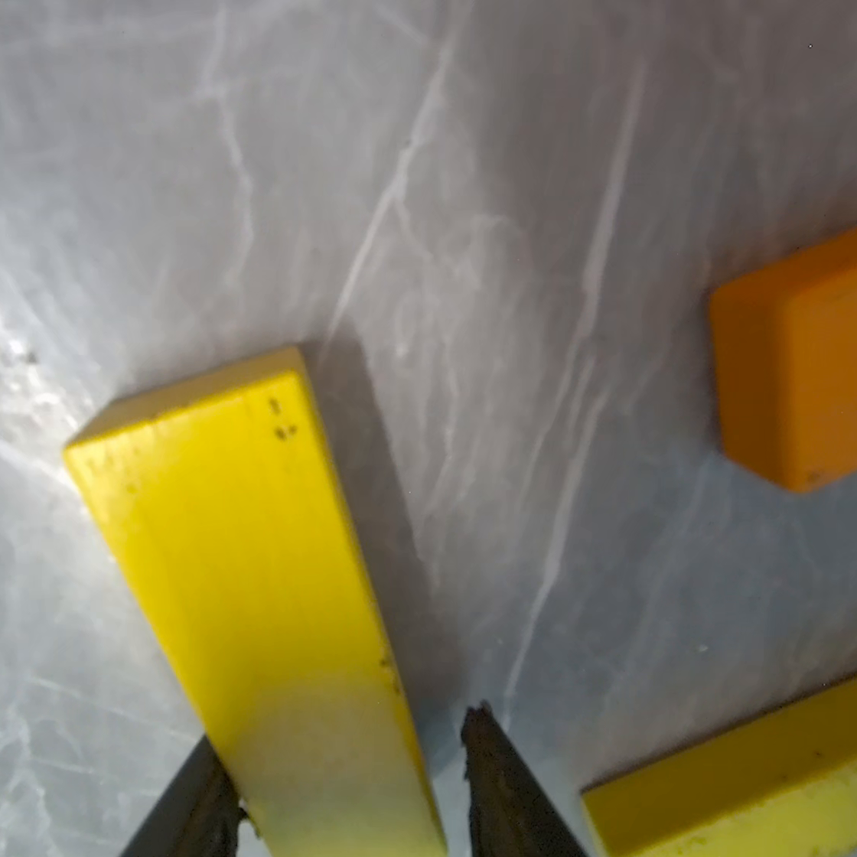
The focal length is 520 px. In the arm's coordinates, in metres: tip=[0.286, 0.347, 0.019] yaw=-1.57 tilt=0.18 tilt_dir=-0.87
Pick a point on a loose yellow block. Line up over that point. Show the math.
Loose yellow block: pixel (243, 571)
Where the gripper would land: (359, 742)
Error right in the image: about -0.018 m
Error up in the image: about 0.043 m
Image right, in the arm's axes = (cos(yaw), sin(yaw)) = (cos(-1.57), sin(-1.57)) = (0.001, -1.000)
Image up, in the arm's axes = (-sin(yaw), cos(yaw)) = (1.000, 0.001)
Move = error right * image right + error up * image up = -0.018 * (0.001, -1.000) + 0.043 * (1.000, 0.001) = (0.043, 0.018) m
Target = tip + move = (0.286, 0.347) + (0.043, 0.018) = (0.329, 0.365) m
Length of the move = sqrt(0.043^2 + 0.018^2) = 0.047 m
Already lined up (within 0.02 m)? 0.047 >= 0.02, so no
